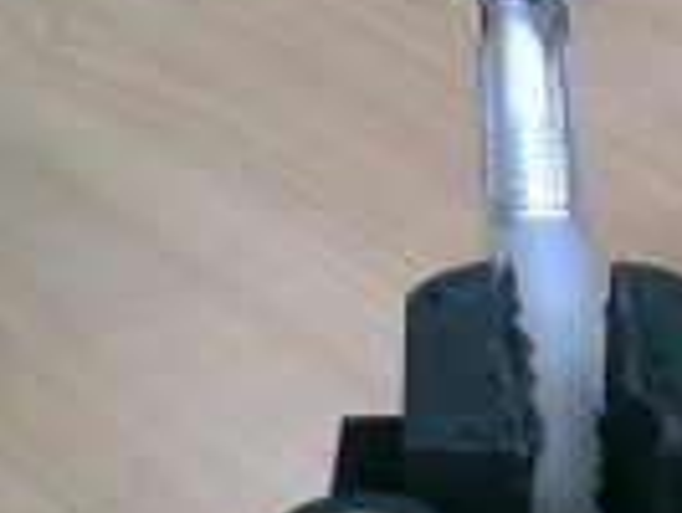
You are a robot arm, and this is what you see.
Operator: For the point at (53, 423) and the point at (679, 423), which is farther from the camera?
Robot: point at (53, 423)
Operator: The point at (474, 500) is how far from the camera, in meters?
Robot: 0.074
Operator: For this image, is the point at (448, 412) less than 0.11 meters away from the camera?
Robot: Yep.
Operator: So how far away from us is the point at (258, 310) in this picture, in meters?
Robot: 0.304
Operator: Taking 0.1 meters as the threshold, is the point at (212, 418) beyond it from the camera?
Robot: Yep.
Operator: From this vantage point, how far off is the point at (28, 207), in meters?
Robot: 0.344
